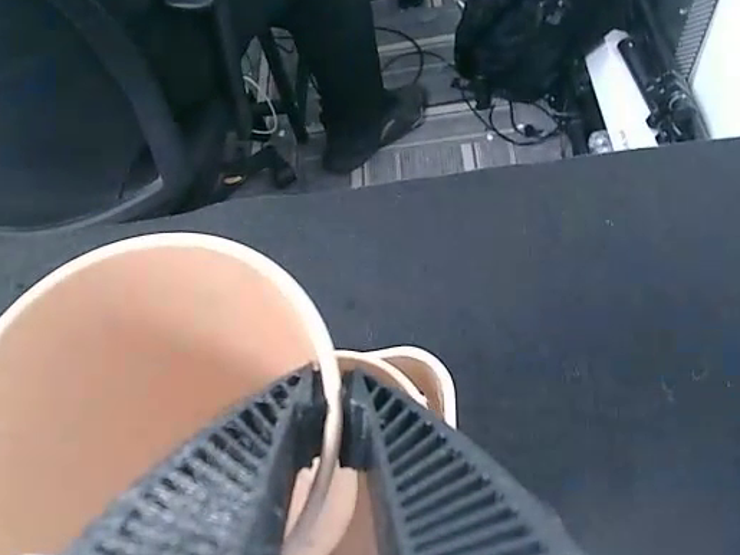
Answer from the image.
Let me know the depth of the paper cup at (92,398). Use cm. Return JSON. -> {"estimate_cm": 17.5}
What's the range from the camera to the floor at (447,127), in cm? Return JSON. -> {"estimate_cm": 99.9}
What's the z-distance of point (357,235) from the camera, in cm? Return JSON. -> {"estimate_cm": 41.3}
What's the depth of point (16,23) in this frame, in cm? Return JSON. -> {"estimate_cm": 62.2}
Which would the camera see as farther away: point (329,288) or point (568,398)? Return JSON. -> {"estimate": "point (329,288)"}
What distance separates point (726,68) from the camera, in cm? Return JSON. -> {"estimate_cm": 76.7}
camera to point (190,28) distance pls
Use cm. Return JSON. -> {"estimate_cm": 73.7}
What distance separates point (506,252) from the camera, in cm? Return JSON. -> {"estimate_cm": 38.8}
